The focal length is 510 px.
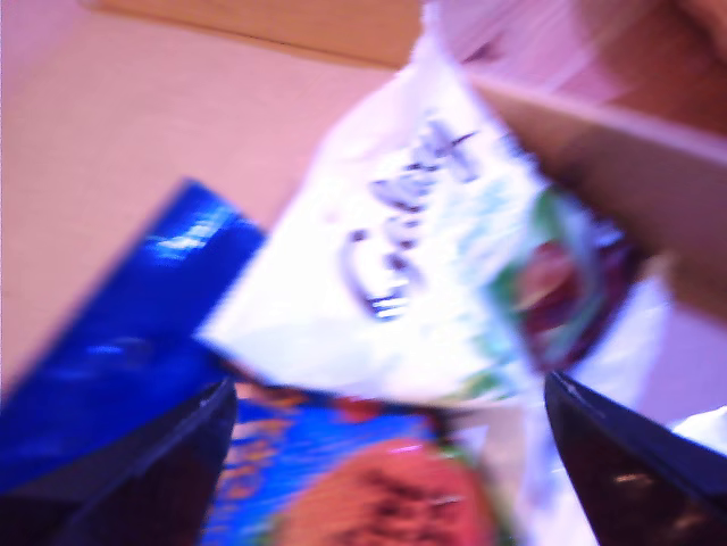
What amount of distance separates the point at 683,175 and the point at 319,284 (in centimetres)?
12.5

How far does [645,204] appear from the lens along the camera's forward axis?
18.6cm

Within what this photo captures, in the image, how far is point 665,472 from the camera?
0.280ft

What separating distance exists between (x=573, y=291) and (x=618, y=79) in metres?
0.135

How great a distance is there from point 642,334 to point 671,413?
29mm

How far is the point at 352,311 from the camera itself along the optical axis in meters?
0.137

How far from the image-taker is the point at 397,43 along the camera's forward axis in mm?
270

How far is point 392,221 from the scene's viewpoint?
147 mm

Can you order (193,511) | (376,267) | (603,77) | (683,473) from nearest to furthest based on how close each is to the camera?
(683,473)
(193,511)
(376,267)
(603,77)

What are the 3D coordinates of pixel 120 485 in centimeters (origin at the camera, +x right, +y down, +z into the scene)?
(-4.1, 3.4, 8.5)

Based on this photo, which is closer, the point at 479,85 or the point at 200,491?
the point at 200,491

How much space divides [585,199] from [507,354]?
87 millimetres

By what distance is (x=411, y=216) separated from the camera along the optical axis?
14.9cm

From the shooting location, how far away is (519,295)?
0.519 ft

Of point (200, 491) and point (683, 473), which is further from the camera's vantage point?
point (200, 491)

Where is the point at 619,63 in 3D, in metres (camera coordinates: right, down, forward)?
(0.121, -0.105, 0.251)

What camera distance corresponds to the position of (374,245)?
5.64 inches

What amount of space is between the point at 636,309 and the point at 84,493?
18.9 centimetres

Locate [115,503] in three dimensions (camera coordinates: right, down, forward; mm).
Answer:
(-41, 36, 84)

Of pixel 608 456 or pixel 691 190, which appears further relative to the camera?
pixel 691 190

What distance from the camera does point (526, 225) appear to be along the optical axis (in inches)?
6.31

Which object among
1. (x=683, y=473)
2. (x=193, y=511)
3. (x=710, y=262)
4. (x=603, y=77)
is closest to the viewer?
(x=683, y=473)

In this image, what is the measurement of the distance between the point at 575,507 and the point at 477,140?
4.73 inches
